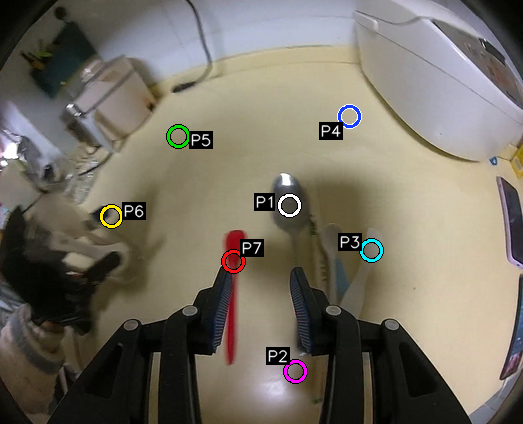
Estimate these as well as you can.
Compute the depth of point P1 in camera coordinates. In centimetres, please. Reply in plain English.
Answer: The picture puts point P1 at a depth of 18.4 cm.
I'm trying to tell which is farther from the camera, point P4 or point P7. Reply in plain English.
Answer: Checking point P4 against point P7, the farther from the camera turns out to be point P4.
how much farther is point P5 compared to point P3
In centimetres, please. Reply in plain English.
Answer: Point P5 is more remote from the camera than point P3 by 15.0 cm.
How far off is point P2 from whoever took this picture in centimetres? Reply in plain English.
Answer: In this image, the depth of point P2 is roughly 13.4 cm.
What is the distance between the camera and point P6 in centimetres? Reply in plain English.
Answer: In camera coordinates, point P6 has a depth of 27.7 cm.
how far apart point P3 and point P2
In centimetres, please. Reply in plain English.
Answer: As the crow flies, point P3 to point P2 is 12.7 cm.
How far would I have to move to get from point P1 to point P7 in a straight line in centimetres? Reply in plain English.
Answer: Going straight from point P1 to point P7 covers 7.6 cm.
